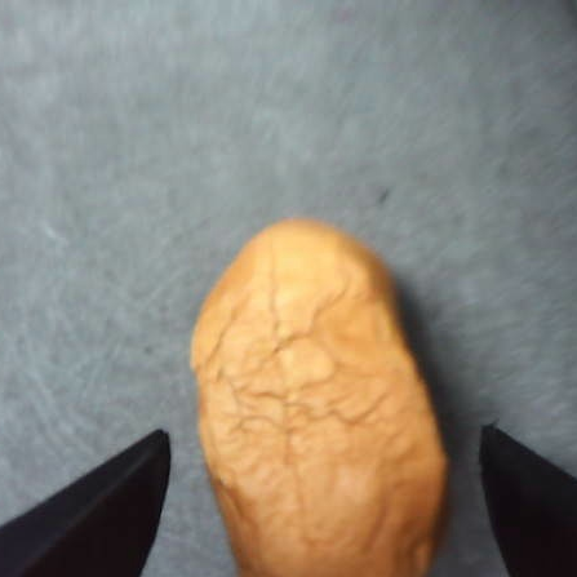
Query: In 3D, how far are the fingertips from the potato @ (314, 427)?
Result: 0.9 centimeters from the fingertips.
